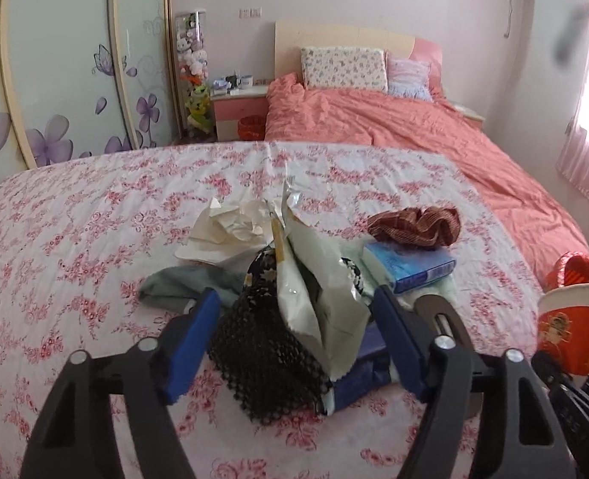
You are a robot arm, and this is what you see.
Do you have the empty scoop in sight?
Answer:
No
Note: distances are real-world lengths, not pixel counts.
Next, the distance between point (x=407, y=213) and point (x=263, y=161). Roughly is fine.
Answer:
9 in
quick check: point (x=428, y=109) or point (x=495, y=294) closer to cam?
Answer:
Point (x=495, y=294)
